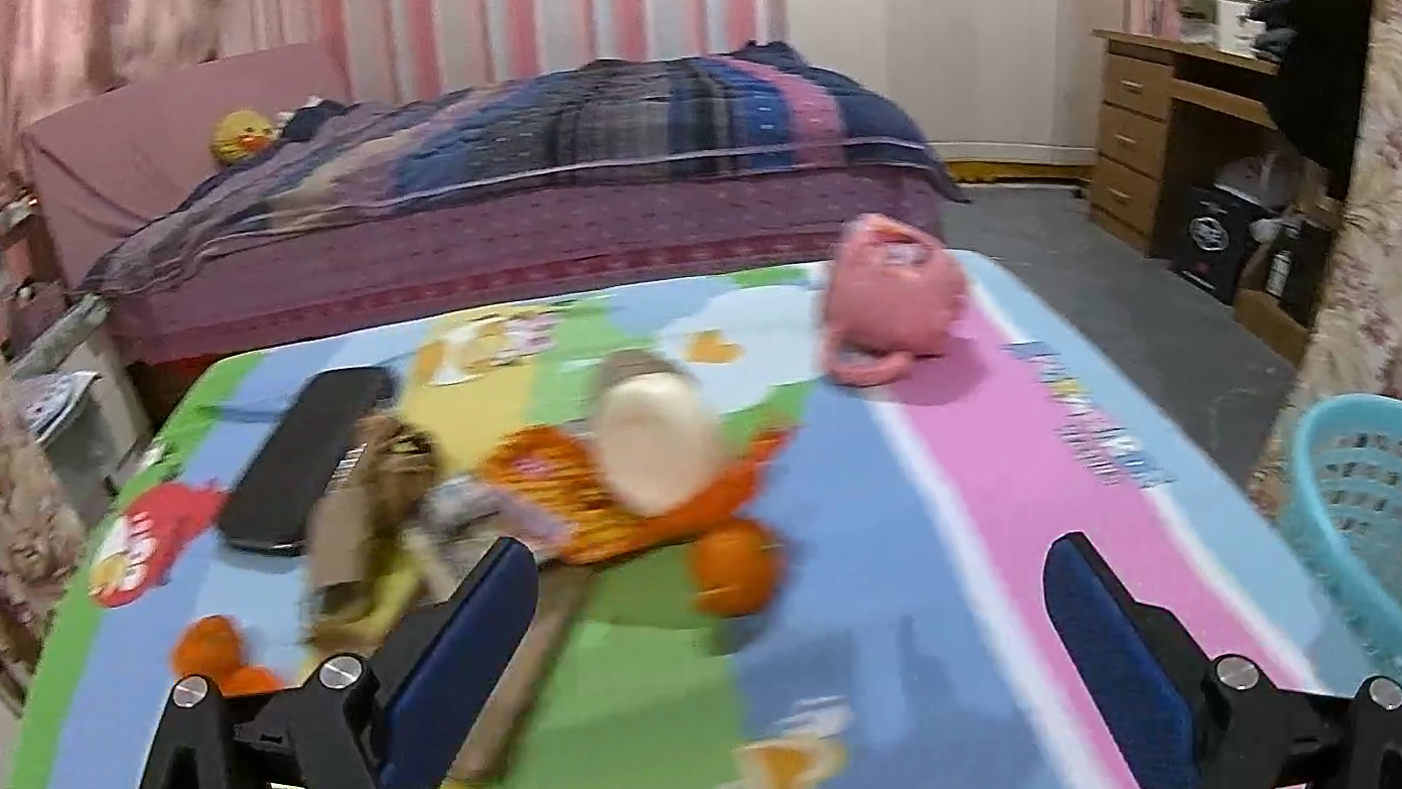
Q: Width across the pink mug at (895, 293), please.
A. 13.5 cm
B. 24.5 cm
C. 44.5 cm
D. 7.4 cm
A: D.
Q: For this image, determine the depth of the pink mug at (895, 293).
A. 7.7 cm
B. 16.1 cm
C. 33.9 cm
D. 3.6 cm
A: C.
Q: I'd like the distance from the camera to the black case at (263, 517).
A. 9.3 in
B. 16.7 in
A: A.
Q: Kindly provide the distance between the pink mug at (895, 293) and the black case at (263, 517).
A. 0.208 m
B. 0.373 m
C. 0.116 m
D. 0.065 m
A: B.
